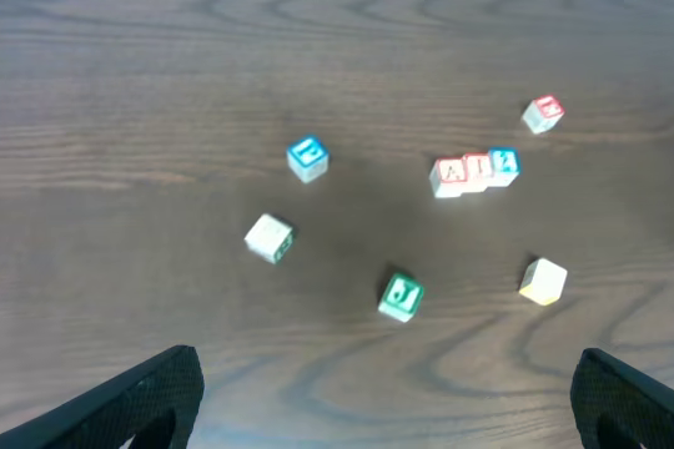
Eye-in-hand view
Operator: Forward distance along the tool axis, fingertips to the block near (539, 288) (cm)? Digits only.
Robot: 24.9
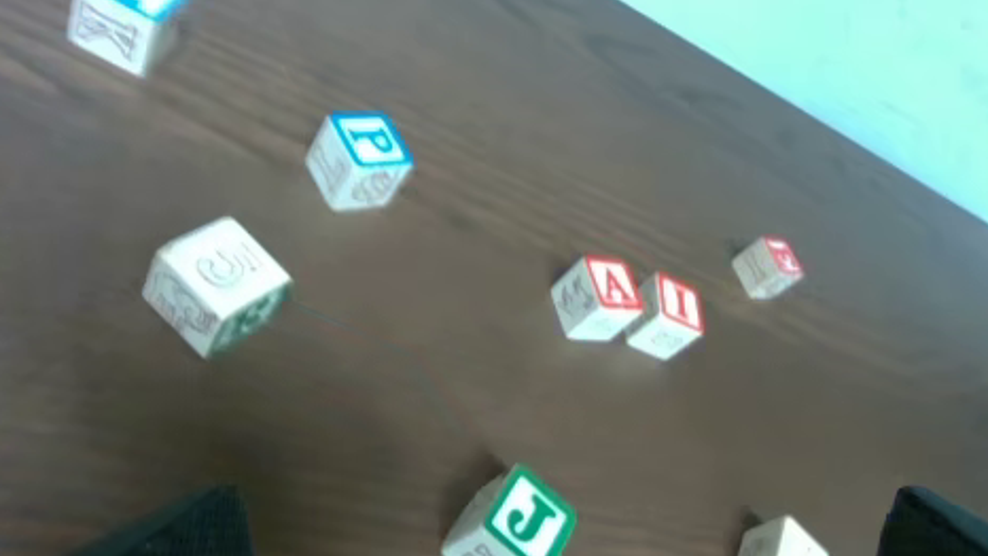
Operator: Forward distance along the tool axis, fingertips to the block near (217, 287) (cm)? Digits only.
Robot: 12.3
